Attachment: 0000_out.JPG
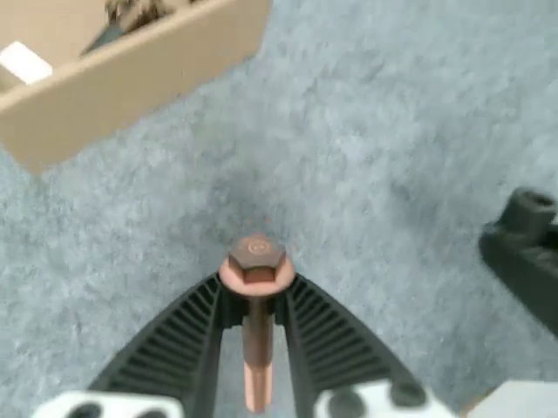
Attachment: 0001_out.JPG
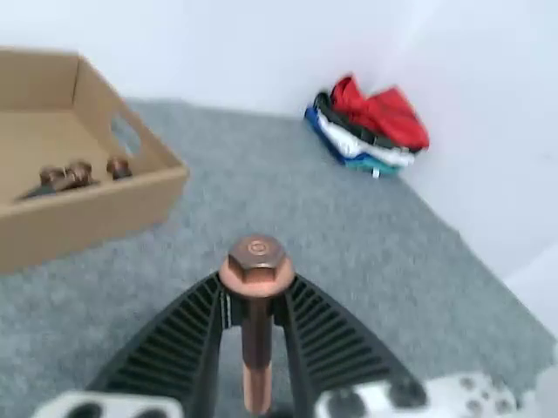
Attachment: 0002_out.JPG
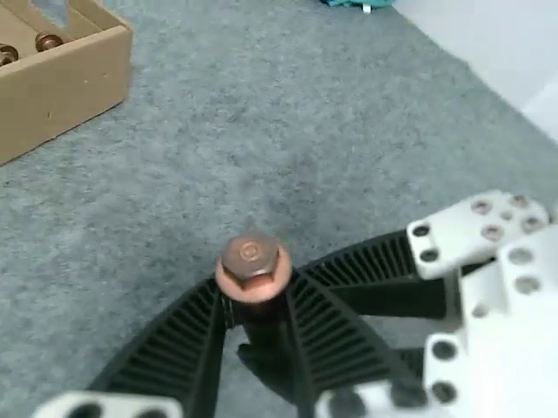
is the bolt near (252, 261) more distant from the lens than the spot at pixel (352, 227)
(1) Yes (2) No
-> (2) No
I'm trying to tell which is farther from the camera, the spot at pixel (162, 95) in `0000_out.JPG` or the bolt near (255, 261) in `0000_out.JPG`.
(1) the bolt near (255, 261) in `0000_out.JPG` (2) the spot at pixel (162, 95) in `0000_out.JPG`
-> (2) the spot at pixel (162, 95) in `0000_out.JPG`
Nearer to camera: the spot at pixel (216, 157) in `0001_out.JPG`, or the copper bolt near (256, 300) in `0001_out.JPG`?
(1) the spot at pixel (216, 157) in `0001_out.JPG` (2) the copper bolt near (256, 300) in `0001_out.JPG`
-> (2) the copper bolt near (256, 300) in `0001_out.JPG`
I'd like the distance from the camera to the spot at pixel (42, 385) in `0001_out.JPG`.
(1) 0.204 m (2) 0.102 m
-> (1) 0.204 m
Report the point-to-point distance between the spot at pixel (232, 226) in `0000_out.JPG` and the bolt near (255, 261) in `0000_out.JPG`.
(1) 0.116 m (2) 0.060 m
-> (1) 0.116 m
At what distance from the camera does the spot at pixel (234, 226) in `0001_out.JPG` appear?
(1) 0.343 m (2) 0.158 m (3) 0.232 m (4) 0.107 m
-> (1) 0.343 m
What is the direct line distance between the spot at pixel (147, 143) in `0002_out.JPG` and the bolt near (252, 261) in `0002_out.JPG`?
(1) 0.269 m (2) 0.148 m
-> (2) 0.148 m
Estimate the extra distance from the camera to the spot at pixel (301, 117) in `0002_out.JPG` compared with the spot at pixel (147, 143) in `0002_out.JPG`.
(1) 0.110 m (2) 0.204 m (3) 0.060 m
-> (3) 0.060 m
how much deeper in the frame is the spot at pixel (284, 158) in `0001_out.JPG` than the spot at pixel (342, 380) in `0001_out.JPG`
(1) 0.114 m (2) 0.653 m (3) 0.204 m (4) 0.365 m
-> (4) 0.365 m
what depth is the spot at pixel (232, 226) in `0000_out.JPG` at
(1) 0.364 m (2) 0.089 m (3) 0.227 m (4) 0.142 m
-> (3) 0.227 m
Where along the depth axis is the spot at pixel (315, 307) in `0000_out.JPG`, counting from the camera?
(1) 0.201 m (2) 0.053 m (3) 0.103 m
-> (3) 0.103 m
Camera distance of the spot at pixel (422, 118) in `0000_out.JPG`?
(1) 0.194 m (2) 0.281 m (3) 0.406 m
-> (2) 0.281 m
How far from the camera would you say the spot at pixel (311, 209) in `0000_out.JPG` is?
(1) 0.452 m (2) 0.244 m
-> (2) 0.244 m
